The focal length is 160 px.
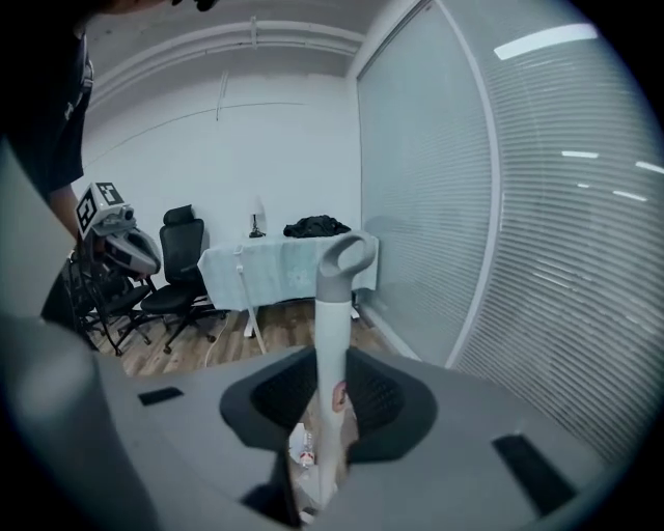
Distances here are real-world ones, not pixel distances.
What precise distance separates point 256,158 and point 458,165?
5.094 ft

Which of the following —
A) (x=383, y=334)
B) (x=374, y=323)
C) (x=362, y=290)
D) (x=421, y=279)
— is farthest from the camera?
(x=362, y=290)

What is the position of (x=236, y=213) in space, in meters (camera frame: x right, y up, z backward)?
(-0.922, 0.521, -1.309)

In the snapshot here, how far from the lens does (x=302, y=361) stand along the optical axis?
3.42 inches

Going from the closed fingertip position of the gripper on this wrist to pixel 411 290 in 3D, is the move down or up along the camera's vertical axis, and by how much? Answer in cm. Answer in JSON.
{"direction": "down", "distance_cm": 8.7}

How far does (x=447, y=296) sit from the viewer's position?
64.8 centimetres

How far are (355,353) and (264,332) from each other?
1.396 m

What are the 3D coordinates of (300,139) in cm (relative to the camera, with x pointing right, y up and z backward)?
(-31.7, 123.9, -125.2)

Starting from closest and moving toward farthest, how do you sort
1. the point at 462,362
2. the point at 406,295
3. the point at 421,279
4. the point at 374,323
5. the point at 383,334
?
the point at 462,362 → the point at 421,279 → the point at 406,295 → the point at 383,334 → the point at 374,323

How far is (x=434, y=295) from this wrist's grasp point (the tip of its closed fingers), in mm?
822

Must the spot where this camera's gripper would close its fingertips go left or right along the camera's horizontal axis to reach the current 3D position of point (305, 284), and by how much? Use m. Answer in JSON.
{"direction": "left", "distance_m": 0.190}

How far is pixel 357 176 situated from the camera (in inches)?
51.27

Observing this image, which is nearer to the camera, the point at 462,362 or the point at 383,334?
the point at 462,362

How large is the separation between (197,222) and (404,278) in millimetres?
1773

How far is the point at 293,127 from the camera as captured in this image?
119.5cm

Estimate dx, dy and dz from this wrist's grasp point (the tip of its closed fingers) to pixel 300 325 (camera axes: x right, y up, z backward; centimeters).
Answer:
(-28.8, -46.0, -124.0)

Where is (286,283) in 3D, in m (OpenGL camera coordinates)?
(-0.325, -0.110, -1.072)

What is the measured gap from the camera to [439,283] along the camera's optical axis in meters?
0.692

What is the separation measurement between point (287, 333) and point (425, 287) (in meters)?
1.095

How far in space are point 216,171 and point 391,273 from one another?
70.20 inches

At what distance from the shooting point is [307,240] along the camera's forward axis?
1.024m

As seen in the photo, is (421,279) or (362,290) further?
(362,290)

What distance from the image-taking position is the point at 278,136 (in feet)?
3.915

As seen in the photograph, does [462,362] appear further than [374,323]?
No

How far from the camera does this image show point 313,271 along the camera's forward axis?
107.8 centimetres

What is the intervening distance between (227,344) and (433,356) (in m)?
1.459

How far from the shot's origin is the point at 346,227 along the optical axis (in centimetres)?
141.0
